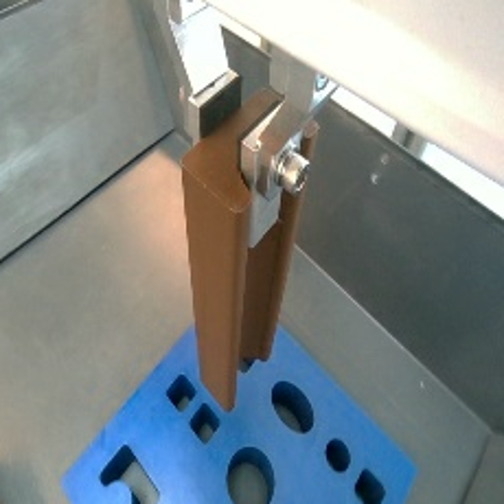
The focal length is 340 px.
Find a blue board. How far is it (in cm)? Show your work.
Location: (329, 476)
Opposite edges: (93, 442), (393, 442)
Apparent size = 393 - 93 = 300 px
True size ≈ 28.0 cm
Depth = focal length * true size / apparent size = 340 * 28.0 / 300 = 31.7 cm
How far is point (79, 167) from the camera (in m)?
0.504
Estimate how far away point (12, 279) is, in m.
0.454
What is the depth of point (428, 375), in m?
0.401
